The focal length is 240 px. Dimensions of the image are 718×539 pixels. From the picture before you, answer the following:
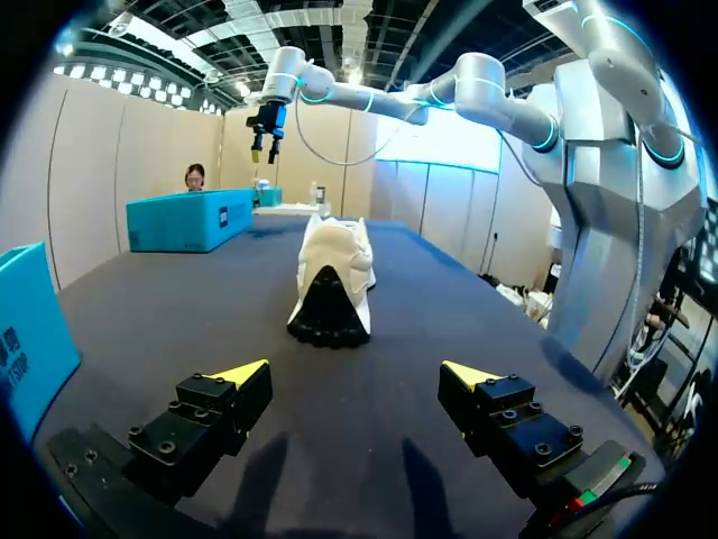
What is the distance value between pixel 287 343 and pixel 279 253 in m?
0.333

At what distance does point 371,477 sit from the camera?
0.111 m

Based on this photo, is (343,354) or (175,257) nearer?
(343,354)

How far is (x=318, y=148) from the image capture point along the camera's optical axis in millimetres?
2120

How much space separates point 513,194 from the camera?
2068 mm

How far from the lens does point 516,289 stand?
2.352 m

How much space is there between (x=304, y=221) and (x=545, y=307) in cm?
215.3

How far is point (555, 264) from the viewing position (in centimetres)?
196.1

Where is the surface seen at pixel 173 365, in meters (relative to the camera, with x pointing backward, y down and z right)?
(-0.169, 0.089, -0.180)

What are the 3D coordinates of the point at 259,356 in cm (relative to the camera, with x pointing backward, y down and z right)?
(-21.1, 8.1, -9.6)

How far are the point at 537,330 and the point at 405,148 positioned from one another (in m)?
1.788

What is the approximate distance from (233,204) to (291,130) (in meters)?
2.023

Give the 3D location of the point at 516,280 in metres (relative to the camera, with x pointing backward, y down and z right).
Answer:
(-2.384, 0.061, 1.914)

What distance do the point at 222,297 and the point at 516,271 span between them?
9.570 ft

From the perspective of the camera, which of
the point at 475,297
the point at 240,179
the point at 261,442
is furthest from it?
the point at 240,179

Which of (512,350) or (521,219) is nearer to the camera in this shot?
(512,350)

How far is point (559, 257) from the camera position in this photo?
211.5 centimetres

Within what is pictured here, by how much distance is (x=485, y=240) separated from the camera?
229.6 cm

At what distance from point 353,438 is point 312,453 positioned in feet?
0.106

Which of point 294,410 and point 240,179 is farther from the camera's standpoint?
point 240,179

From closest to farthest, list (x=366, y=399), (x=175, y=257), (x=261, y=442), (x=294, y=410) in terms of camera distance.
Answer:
(x=261, y=442) < (x=294, y=410) < (x=366, y=399) < (x=175, y=257)

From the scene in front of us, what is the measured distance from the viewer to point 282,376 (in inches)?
7.55

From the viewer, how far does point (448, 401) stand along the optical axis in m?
0.096
